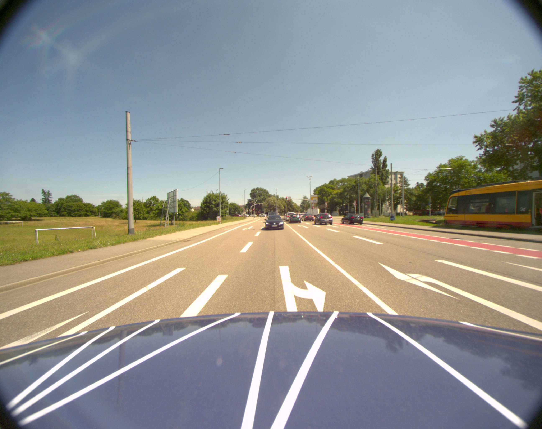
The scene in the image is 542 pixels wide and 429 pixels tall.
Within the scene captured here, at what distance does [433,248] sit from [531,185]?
434 inches

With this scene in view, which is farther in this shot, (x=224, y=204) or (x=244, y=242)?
(x=224, y=204)

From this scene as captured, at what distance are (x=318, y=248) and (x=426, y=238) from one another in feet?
24.0

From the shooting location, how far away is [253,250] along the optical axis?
29.3ft

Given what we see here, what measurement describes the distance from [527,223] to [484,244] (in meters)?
6.85

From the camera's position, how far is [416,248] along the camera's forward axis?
819 cm

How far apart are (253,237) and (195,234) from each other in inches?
230

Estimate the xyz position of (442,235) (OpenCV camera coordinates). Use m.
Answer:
(12.00, 1.31, 13.36)

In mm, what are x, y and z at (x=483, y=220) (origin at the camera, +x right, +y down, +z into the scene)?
(16223, 273, 14598)

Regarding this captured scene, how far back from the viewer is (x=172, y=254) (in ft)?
28.6

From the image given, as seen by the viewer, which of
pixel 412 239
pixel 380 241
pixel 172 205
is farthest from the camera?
pixel 172 205

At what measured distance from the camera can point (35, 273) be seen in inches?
227

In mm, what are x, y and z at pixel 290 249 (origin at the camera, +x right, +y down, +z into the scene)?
(845, 1525, 8773)

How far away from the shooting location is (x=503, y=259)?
627 centimetres

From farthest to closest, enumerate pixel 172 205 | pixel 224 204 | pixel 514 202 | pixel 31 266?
pixel 224 204, pixel 172 205, pixel 514 202, pixel 31 266

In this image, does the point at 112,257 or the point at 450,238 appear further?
the point at 450,238

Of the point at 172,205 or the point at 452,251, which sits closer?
the point at 452,251

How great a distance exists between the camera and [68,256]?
7.97 meters

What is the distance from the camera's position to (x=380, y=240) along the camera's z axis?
414 inches

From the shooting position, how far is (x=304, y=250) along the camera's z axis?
8.57 meters

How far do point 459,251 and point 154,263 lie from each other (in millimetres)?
11670

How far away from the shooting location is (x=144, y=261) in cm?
750

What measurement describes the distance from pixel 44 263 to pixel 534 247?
2012 cm
